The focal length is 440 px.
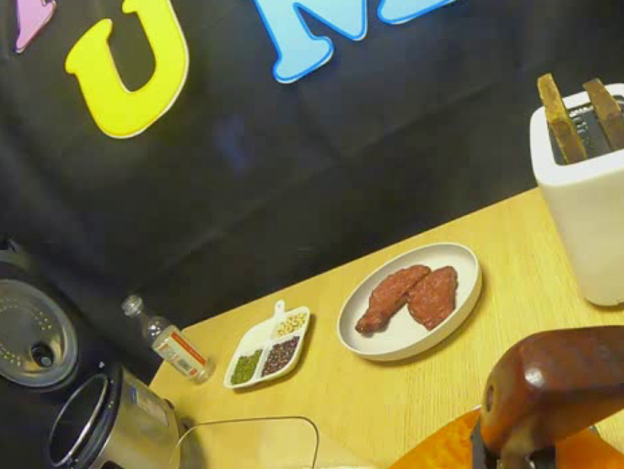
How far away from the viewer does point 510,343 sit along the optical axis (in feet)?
1.201

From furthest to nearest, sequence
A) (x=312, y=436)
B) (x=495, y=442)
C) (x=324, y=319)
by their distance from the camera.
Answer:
(x=324, y=319)
(x=312, y=436)
(x=495, y=442)

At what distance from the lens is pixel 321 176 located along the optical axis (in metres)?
0.776

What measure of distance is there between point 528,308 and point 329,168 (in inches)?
18.45

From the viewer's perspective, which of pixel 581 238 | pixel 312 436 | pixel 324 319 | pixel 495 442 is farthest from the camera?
pixel 324 319

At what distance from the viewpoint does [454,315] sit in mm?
427

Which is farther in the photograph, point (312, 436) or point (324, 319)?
point (324, 319)

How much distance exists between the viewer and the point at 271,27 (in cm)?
68.1

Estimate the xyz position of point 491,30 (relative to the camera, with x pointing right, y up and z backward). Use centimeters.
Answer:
(24.8, 36.7, -56.9)

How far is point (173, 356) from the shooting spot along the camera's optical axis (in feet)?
2.266

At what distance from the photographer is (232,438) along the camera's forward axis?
20.15 inches

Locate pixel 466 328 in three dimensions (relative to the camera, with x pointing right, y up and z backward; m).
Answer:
(0.157, -0.114, -0.427)

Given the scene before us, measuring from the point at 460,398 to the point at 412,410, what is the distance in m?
0.053

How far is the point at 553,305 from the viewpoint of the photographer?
0.369 m

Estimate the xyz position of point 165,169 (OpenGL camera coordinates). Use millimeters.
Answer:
(-323, 142, -870)

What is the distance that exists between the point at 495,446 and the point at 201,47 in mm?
826

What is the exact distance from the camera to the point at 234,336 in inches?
31.15

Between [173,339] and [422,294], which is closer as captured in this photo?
[422,294]

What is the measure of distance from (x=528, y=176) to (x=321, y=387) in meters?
0.506

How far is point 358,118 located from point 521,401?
688 mm

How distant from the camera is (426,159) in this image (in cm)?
70.2

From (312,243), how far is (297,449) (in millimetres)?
490

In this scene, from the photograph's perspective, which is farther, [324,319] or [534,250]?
[324,319]
